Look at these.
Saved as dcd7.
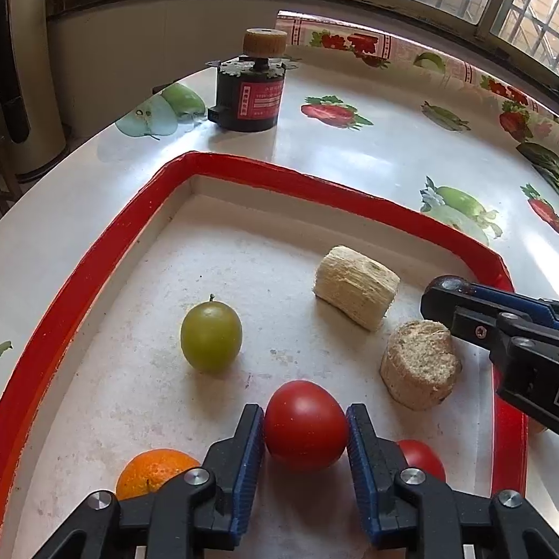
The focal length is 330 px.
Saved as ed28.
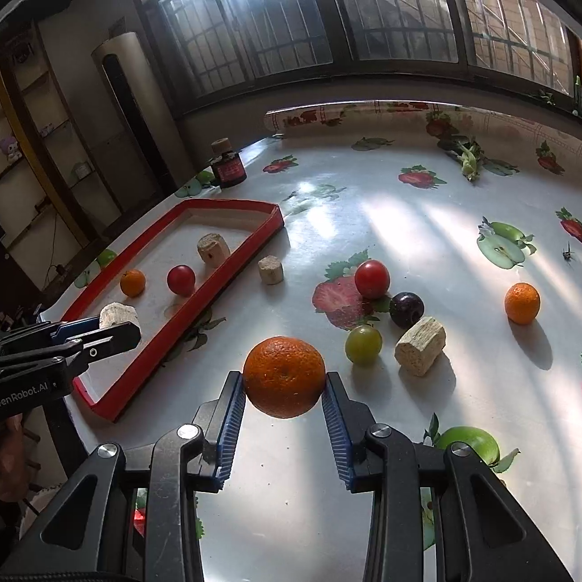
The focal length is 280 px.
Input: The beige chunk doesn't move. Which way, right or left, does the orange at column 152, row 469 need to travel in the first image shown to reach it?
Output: right
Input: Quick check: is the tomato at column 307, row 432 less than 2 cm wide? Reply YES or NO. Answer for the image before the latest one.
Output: NO
